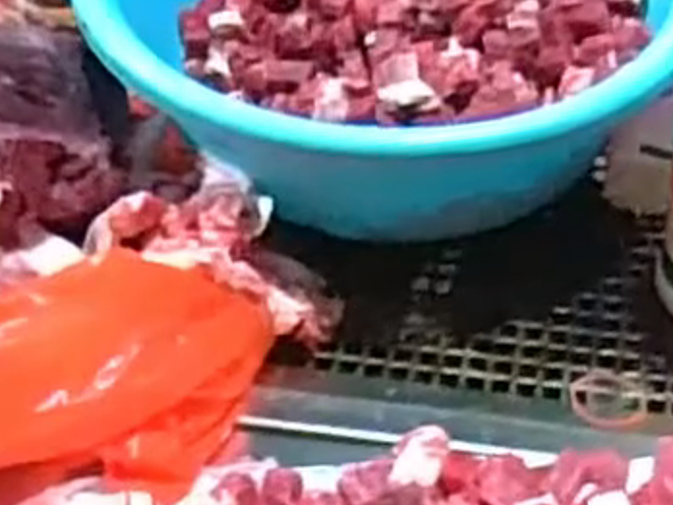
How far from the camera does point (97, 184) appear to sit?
552 mm

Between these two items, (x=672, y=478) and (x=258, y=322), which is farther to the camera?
(x=258, y=322)

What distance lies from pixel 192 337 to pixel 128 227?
0.066 metres

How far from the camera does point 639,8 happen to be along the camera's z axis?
0.613 metres

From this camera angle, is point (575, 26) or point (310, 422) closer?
point (310, 422)

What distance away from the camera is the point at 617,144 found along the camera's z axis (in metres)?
0.582

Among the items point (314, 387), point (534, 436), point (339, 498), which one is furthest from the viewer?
point (314, 387)

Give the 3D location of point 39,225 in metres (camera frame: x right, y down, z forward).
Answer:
(-0.121, -0.011, 0.533)

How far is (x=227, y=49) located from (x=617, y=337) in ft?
0.816

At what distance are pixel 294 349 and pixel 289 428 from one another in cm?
5.8

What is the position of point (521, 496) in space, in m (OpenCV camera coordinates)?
(0.061, 0.080, 0.417)

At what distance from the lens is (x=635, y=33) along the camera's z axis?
57.8cm

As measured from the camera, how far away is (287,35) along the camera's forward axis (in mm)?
643

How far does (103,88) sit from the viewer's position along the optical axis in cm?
57.7

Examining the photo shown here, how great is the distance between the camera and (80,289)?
470 mm

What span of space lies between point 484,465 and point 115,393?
0.135 metres

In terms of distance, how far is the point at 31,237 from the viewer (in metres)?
0.530

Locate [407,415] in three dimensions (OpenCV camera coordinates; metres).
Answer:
(0.028, 0.065, 0.507)

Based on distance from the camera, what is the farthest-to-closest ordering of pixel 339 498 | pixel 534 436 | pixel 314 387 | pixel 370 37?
pixel 370 37, pixel 314 387, pixel 534 436, pixel 339 498

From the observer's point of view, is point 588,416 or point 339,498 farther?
point 588,416

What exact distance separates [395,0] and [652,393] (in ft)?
0.721

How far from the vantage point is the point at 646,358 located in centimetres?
54.7

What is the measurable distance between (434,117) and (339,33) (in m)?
0.072
